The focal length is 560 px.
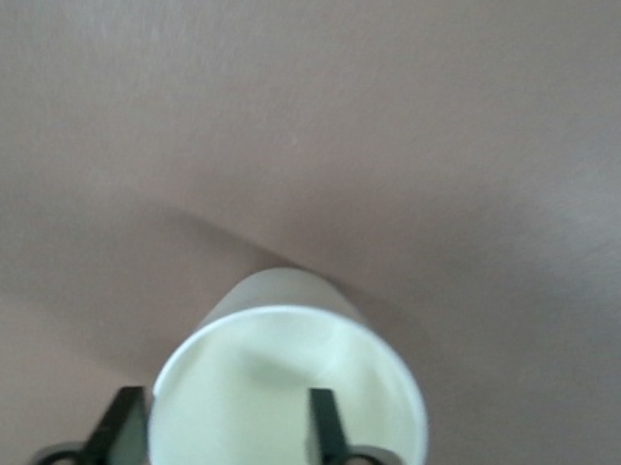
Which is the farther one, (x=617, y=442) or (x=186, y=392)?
(x=617, y=442)

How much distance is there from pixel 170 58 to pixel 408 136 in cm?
9.8

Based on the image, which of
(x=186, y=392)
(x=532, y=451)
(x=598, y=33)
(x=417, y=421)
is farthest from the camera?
(x=532, y=451)

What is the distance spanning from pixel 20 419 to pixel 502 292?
0.217 meters

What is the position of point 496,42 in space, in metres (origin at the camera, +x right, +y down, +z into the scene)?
(0.070, -0.072, 0.217)

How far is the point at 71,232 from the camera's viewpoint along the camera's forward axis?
0.225 m

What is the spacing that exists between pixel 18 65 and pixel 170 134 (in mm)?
67

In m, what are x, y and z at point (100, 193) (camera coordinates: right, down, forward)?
(-0.086, -0.016, 0.222)

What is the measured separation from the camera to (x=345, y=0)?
21.2 cm

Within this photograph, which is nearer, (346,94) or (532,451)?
(346,94)

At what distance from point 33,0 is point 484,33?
0.174 metres

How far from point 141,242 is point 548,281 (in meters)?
0.168

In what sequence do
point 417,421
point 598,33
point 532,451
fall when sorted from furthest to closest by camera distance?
1. point 532,451
2. point 598,33
3. point 417,421

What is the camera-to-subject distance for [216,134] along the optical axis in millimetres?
220

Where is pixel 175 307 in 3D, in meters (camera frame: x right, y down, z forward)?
(-0.058, 0.032, 0.233)

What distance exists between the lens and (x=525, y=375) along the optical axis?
0.803 feet

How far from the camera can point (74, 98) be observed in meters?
0.214

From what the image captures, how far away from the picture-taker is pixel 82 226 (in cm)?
22.5

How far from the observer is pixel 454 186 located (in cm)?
22.8

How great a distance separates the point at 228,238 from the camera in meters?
0.228

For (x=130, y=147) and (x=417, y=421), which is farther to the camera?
(x=130, y=147)

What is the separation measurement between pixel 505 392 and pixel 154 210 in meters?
0.167

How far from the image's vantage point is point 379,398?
0.193 m
